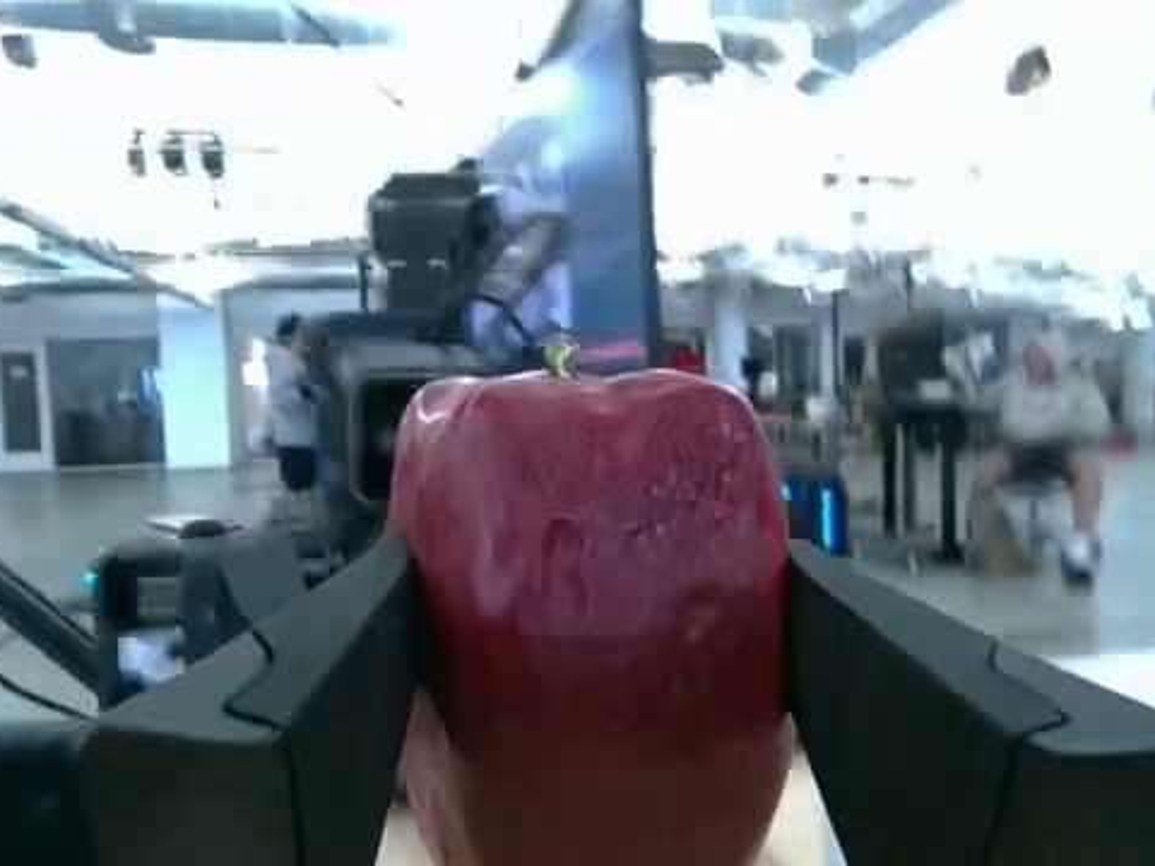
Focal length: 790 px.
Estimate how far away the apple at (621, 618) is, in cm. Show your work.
Physical span ≈ 4.2 cm
Edges: (424, 624), (780, 614)
Span in the image = √((780 - 424)² + (624 - 614)²) = 356 px
Depth = focal length × physical span / span in the image = 790 × 4.2 / 356 = 9.3 cm
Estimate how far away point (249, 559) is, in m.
0.206
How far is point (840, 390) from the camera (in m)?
4.506
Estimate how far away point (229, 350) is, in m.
4.582
